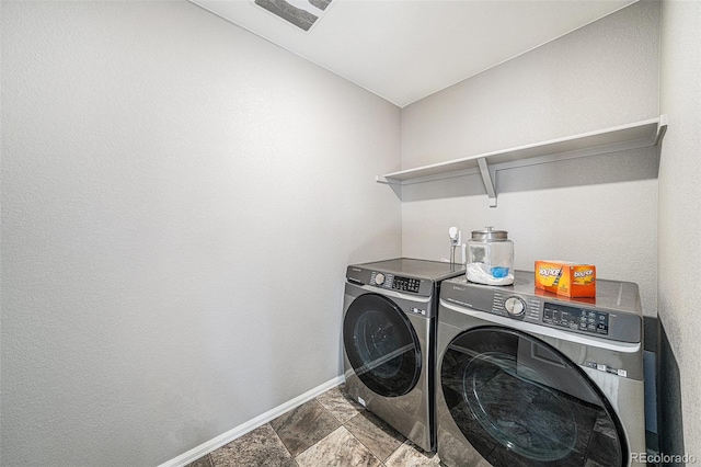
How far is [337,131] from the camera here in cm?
191

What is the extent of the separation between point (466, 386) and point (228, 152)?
167cm

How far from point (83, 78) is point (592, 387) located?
7.23 ft

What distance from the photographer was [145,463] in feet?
3.92

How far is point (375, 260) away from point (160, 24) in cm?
191

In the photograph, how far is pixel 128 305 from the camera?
3.76ft

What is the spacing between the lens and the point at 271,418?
1.59m

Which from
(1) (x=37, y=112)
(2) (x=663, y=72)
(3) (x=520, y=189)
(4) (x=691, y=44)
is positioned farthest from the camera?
(3) (x=520, y=189)

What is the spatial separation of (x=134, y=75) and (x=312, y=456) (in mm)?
2043

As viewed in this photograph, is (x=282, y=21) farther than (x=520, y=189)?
No

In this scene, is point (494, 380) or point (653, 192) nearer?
point (494, 380)

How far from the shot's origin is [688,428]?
0.70 m

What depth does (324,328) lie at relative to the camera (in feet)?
6.06

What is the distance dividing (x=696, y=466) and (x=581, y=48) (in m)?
1.89

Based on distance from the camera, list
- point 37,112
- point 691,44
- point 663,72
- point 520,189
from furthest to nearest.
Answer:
point 520,189, point 663,72, point 37,112, point 691,44

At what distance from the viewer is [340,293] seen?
194 cm

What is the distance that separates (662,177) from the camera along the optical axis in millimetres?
1125

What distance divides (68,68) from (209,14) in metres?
0.72

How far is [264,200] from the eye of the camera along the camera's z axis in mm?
1554

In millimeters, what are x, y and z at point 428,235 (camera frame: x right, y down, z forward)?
(679, 14, 2209)

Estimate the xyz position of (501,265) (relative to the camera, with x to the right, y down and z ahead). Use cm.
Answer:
(79, 17, 133)

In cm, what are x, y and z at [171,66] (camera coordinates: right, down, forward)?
(-88, -82, 125)

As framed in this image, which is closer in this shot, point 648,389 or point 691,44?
point 691,44
